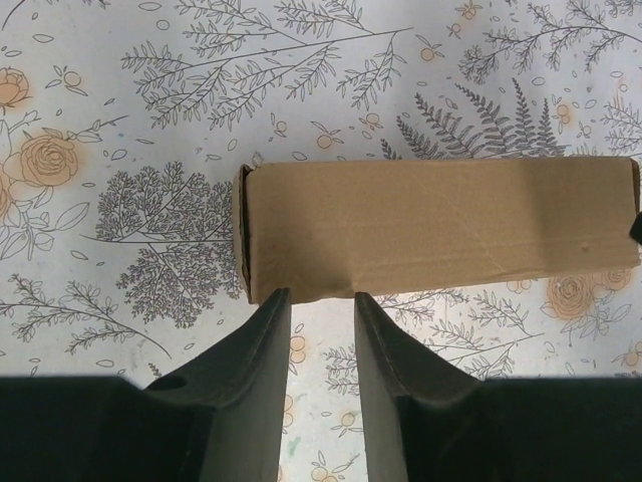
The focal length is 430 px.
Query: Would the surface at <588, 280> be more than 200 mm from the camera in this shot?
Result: Yep
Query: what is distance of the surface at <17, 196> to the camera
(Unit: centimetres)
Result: 22.1 cm
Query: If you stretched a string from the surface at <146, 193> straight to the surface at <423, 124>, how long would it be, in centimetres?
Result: 16.9 cm
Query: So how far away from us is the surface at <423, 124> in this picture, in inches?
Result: 10.6 in
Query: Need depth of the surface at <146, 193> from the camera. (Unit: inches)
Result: 9.2 in
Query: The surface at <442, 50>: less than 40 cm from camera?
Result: Yep
